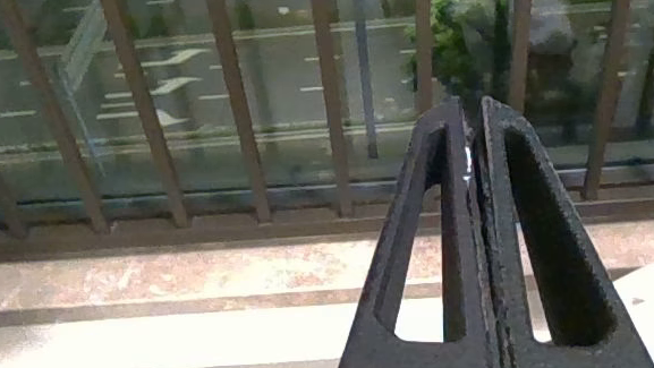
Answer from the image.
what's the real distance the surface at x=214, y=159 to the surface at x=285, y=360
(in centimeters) 38.6 cm
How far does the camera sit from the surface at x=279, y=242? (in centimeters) 119.6 cm
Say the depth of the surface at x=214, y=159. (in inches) 44.8 in
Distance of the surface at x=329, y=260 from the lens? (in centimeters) 116.8 cm
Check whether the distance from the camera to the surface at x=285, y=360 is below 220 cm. Yes
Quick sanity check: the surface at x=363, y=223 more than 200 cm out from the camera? No
